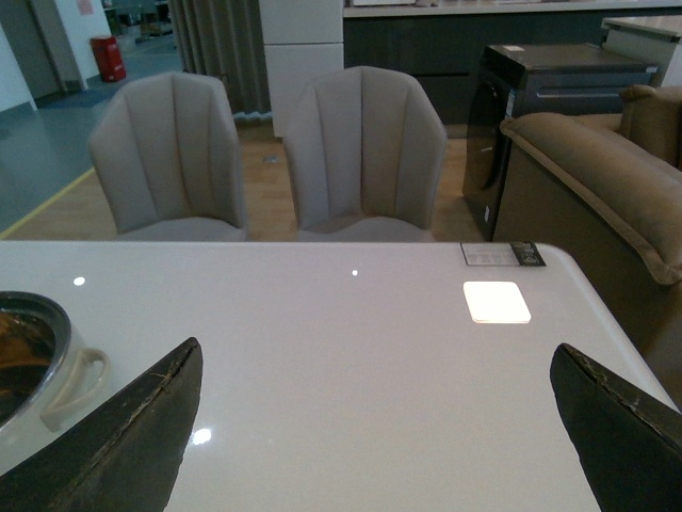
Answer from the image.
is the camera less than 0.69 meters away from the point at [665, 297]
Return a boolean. False
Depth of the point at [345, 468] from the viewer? About 0.430 meters
